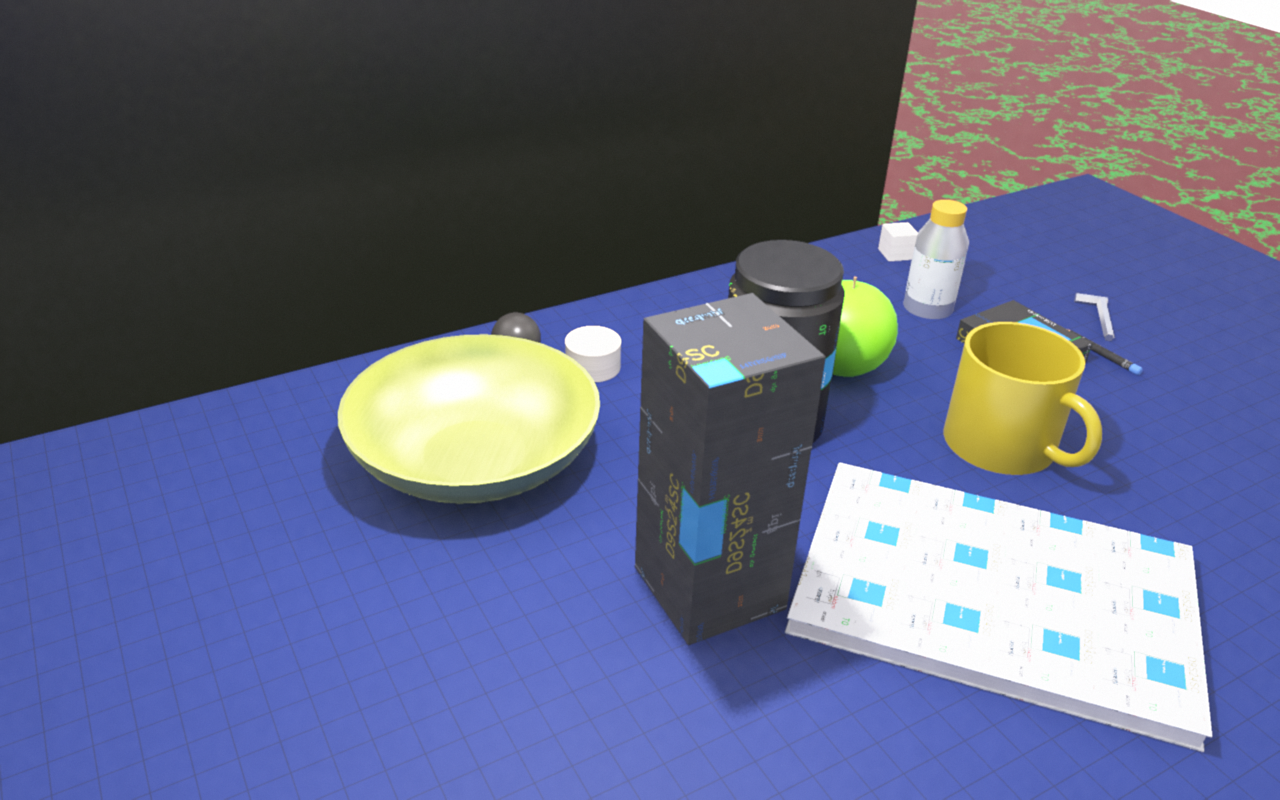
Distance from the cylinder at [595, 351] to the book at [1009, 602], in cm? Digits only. 38.0
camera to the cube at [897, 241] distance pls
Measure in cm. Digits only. 106.2
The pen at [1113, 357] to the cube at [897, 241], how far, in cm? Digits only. 24.4
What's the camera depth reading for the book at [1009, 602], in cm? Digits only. 66.4
